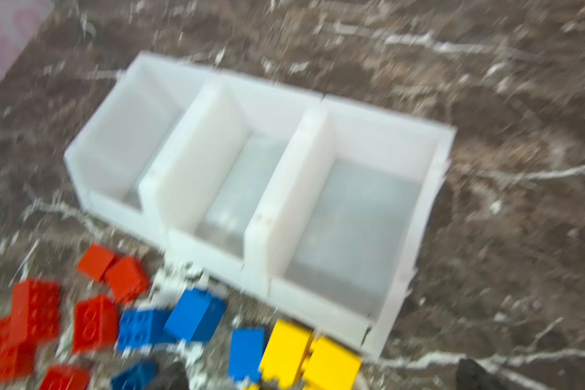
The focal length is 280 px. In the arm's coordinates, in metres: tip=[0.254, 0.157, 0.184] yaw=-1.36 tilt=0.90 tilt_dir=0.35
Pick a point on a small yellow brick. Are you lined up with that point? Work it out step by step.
Small yellow brick: pixel (332, 365)
Where the gripper would land if lowered vertically: (348, 360)
Gap right in the picture ≈ -0.014 m
Gap up in the picture ≈ -0.004 m
Picture right, in the arm's axes = (cos(yaw), sin(yaw)) = (cos(-1.36), sin(-1.36)) = (0.209, -0.978)
Picture up, in the arm's axes = (-sin(yaw), cos(yaw)) = (0.978, 0.209)
Move = gap right * picture right + gap up * picture up = -0.014 * (0.209, -0.978) + (-0.004) * (0.978, 0.209) = (-0.007, 0.013) m
Goal = tip + move = (0.254, 0.157) + (-0.007, 0.013) = (0.247, 0.170) m
Length of the move = sqrt((-0.007)^2 + 0.013^2) = 0.015 m
Lined up (within 0.02 m)? 0.015 < 0.02, so yes
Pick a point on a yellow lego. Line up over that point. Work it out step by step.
Yellow lego: pixel (286, 352)
Where the gripper would land if lowered vertically: (348, 360)
Gap right in the picture ≈ -0.053 m
Gap up in the picture ≈ 0.006 m
Picture right, in the arm's axes = (cos(yaw), sin(yaw)) = (cos(-1.36), sin(-1.36)) = (0.209, -0.978)
Picture up, in the arm's axes = (-sin(yaw), cos(yaw)) = (0.978, 0.209)
Move = gap right * picture right + gap up * picture up = -0.053 * (0.209, -0.978) + 0.006 * (0.978, 0.209) = (-0.005, 0.053) m
Goal = tip + move = (0.254, 0.157) + (-0.005, 0.053) = (0.249, 0.210) m
Length of the move = sqrt((-0.005)^2 + 0.053^2) = 0.053 m
Lined up already (within 0.02 m)? 0.053 >= 0.02, so no
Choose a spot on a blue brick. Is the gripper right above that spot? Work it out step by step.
Blue brick: pixel (194, 319)
Where the gripper would land if lowered vertically: (348, 360)
Gap right in the picture ≈ -0.140 m
Gap up in the picture ≈ 0.032 m
Picture right, in the arm's axes = (cos(yaw), sin(yaw)) = (cos(-1.36), sin(-1.36)) = (0.209, -0.978)
Picture up, in the arm's axes = (-sin(yaw), cos(yaw)) = (0.978, 0.209)
Move = gap right * picture right + gap up * picture up = -0.140 * (0.209, -0.978) + 0.032 * (0.978, 0.209) = (0.002, 0.144) m
Goal = tip + move = (0.254, 0.157) + (0.002, 0.144) = (0.256, 0.301) m
Length of the move = sqrt(0.002^2 + 0.144^2) = 0.144 m
Lined up (within 0.02 m)? 0.144 >= 0.02, so no
